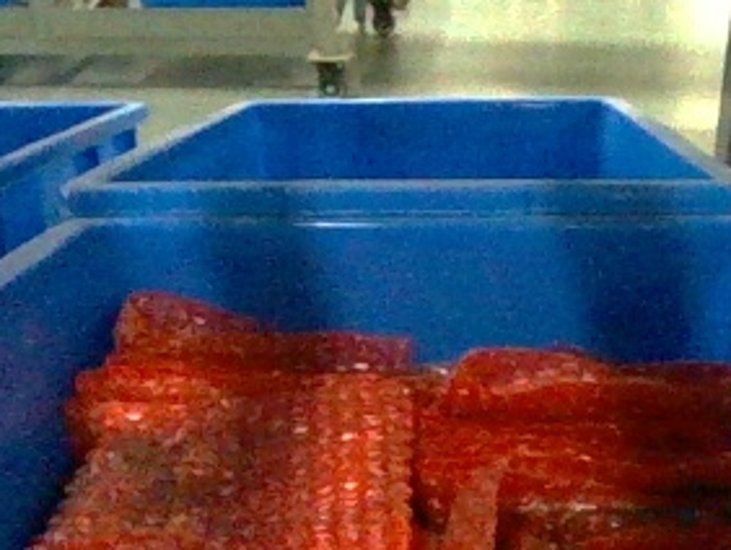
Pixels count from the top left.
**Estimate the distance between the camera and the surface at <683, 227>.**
509 millimetres.

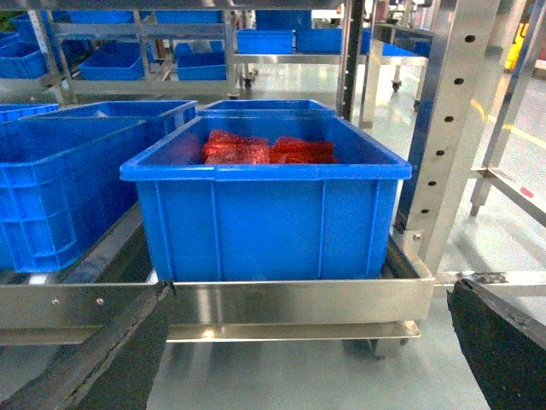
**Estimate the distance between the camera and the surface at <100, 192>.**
589 millimetres.

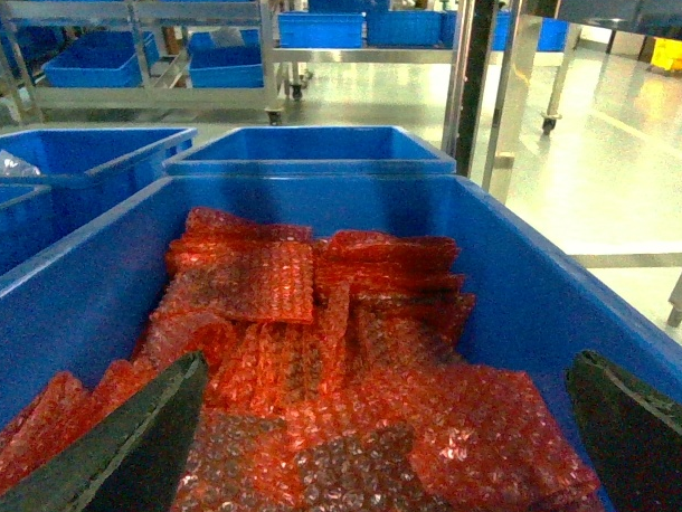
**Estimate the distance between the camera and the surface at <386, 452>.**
234 millimetres.

